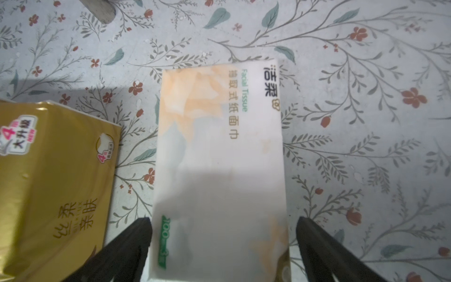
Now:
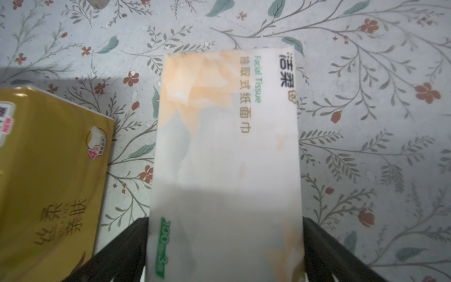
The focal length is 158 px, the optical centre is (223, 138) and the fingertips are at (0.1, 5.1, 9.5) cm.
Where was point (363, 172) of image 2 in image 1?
[351, 173]
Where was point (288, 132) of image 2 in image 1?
[272, 137]
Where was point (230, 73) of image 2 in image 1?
[220, 86]
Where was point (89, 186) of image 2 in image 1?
[99, 186]
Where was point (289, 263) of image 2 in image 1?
[275, 253]
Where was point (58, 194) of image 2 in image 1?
[72, 194]
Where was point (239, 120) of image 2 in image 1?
[228, 127]
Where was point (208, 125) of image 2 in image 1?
[202, 133]
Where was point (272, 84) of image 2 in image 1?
[257, 95]
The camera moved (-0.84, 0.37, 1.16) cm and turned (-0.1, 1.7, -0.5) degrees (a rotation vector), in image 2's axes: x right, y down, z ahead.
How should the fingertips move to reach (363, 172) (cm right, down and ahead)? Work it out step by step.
Same point in image 1: (351, 173)
Lens distortion: small
Corrected for the turn = (351, 173) rotated by (0.1, -1.7, 0.5) degrees = (343, 173)
Shift in x = 343 - 363 = -20 px
Pixels from centre = 343 - 223 = 120 px
Depth = (focal length * move right - pixels from centre * move ahead) / shift = (158 * (-0.84) - 120 * 1.16) / (-20) = (-132.72 - 139.2) / (-20) = -271.92 / (-20) = 13.6 cm
Right of the camera = (x - centre x) * depth / focal length = (363 - 223) * 13.6 / 158 = 12.1 cm
Down from the camera = (y - centre y) * depth / focal length = (172 - 138) * 13.6 / 158 = 2.9 cm
Offset = (right, down, depth) - fingertips = (12.1, 2.9, 13.6) - (0.1, 5.1, 9.5) = (12.0, -2.2, 4.1) cm
If I closed now, would that point be between the fingertips? no
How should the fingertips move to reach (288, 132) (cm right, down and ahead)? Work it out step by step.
Same point in image 1: (272, 137)
Lens distortion: small
Corrected for the turn = (272, 137) rotated by (0.1, -1.7, 0.5) degrees = (267, 137)
Shift in x = 267 - 288 = -21 px
Pixels from centre = 267 - 223 = 44 px
Depth = (focal length * move right - pixels from centre * move ahead) / shift = (158 * (-0.84) - 44 * 1.16) / (-21) = (-132.72 - 51.04) / (-21) = -183.76 / (-21) = 8.8 cm
Right of the camera = (x - centre x) * depth / focal length = (288 - 223) * 8.8 / 158 = 3.6 cm
Down from the camera = (y - centre y) * depth / focal length = (132 - 138) * 8.8 / 158 = -0.3 cm
Offset = (right, down, depth) - fingertips = (3.6, -0.3, 8.8) - (0.1, 5.1, 9.5) = (3.5, -5.4, -0.7) cm
If I closed now, would that point be between the fingertips? no
